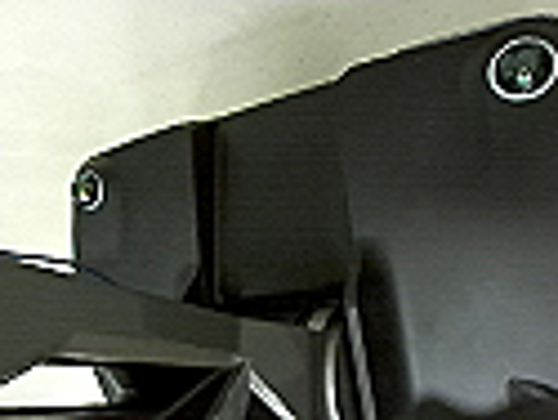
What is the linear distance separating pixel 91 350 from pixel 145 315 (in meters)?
0.027

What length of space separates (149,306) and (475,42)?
1.127ft

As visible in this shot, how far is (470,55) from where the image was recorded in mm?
350

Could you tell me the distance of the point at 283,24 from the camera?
75.1 cm

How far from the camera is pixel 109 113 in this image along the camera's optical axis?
0.948 meters

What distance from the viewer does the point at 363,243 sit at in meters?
0.380

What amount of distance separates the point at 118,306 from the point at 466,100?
0.324 meters

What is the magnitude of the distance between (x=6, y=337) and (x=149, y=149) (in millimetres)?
422

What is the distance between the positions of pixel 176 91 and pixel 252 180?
448 millimetres

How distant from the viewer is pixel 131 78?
36.05 inches

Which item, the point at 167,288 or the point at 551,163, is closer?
the point at 551,163

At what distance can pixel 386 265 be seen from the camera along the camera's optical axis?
14.53 inches

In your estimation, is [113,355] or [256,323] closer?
[113,355]

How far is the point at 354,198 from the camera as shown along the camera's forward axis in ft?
1.278

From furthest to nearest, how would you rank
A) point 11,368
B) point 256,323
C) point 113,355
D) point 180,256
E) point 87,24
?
point 87,24
point 180,256
point 256,323
point 113,355
point 11,368

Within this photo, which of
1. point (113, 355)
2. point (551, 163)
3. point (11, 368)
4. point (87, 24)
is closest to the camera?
point (11, 368)

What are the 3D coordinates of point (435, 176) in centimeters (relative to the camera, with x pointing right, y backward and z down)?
(14.4, -36.0, -3.1)

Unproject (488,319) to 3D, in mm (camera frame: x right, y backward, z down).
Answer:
(181, -333, 95)

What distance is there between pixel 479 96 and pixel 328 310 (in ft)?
0.767

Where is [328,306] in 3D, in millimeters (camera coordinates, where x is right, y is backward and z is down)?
(45, -365, 88)

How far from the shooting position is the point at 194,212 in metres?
0.501

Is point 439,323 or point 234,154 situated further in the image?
point 234,154

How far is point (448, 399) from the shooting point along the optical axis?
0.334 metres
